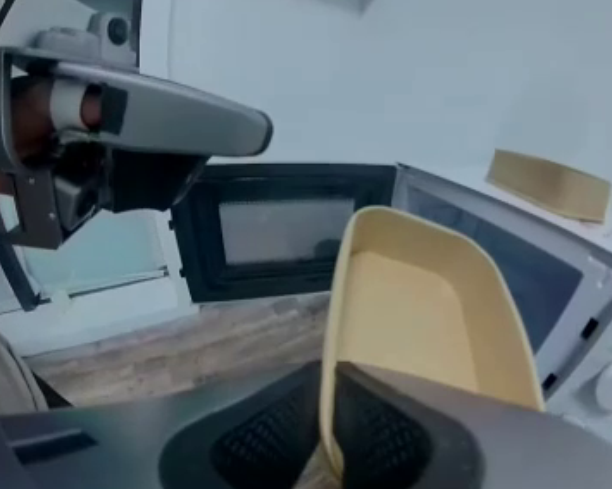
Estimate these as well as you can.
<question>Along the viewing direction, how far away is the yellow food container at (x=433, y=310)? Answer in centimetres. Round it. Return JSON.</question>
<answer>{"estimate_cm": 18}</answer>
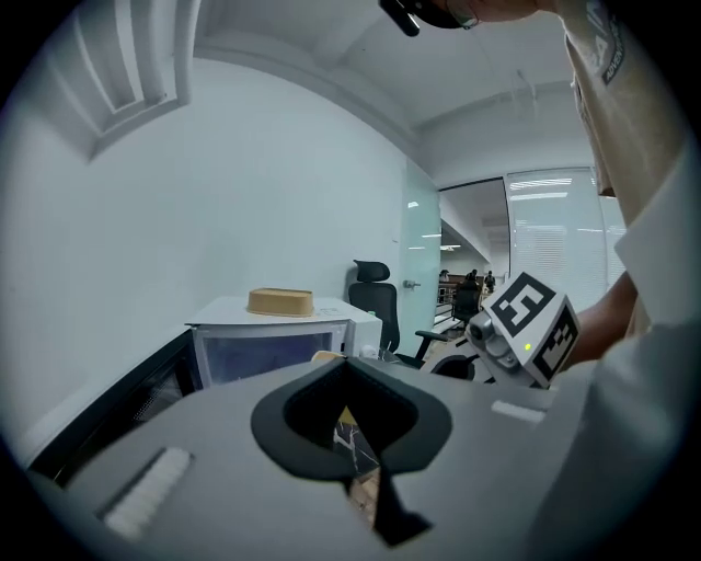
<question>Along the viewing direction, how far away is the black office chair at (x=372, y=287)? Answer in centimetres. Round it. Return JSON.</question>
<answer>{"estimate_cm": 116}</answer>
